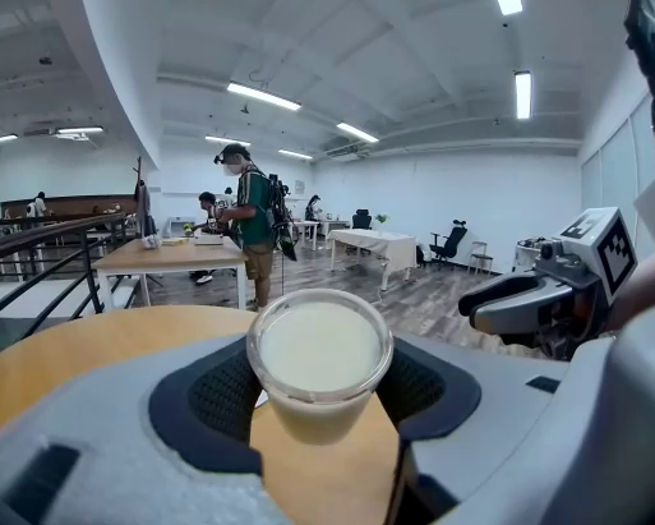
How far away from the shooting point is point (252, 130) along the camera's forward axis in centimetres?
461.6

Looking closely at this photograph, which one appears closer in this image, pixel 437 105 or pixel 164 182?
pixel 437 105

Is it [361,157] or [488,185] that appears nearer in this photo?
[488,185]

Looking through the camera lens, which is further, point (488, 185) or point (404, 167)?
point (404, 167)

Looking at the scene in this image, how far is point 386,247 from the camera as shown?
8.564 feet

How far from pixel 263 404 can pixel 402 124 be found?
5757 millimetres

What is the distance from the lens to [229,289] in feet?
7.999

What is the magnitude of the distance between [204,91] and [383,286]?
16.727ft

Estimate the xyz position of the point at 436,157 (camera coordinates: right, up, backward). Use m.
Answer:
(2.838, 2.615, -4.166)

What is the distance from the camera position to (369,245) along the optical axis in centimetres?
283.5

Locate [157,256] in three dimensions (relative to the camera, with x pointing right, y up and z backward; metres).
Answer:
(-1.139, 0.011, -1.037)

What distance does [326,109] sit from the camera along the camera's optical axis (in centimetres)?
378.9

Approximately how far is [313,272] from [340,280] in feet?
1.851

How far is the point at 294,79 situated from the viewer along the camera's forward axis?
2.683m

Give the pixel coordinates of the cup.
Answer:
(318, 360)

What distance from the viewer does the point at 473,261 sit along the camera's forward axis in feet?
12.814

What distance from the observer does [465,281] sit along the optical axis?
327.2 centimetres

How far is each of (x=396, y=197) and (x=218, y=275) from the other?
4799 mm
